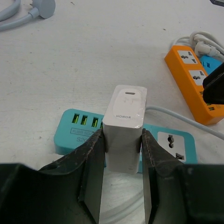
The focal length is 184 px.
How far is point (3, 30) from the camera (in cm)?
27.4
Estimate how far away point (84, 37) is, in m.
0.324
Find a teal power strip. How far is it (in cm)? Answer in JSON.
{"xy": [173, 142], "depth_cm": 21.5}
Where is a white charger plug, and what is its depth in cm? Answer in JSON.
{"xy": [125, 114], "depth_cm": 13.4}
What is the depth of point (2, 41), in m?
0.264
